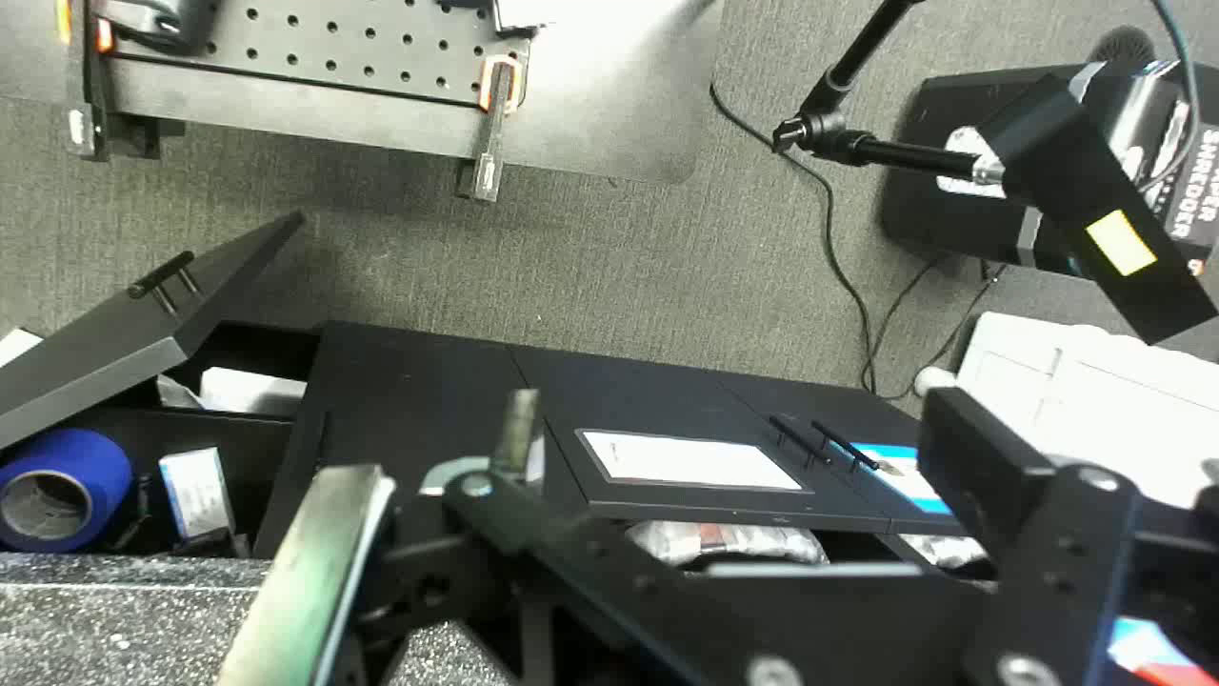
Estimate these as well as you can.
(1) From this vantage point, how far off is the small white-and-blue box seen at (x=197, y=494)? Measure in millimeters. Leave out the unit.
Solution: 813
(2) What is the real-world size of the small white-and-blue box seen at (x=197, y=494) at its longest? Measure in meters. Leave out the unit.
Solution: 0.114
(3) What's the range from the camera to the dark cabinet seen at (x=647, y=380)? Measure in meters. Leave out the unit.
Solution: 1.165
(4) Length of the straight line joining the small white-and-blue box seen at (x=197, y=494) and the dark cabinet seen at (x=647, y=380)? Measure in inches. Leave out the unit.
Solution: 25.8
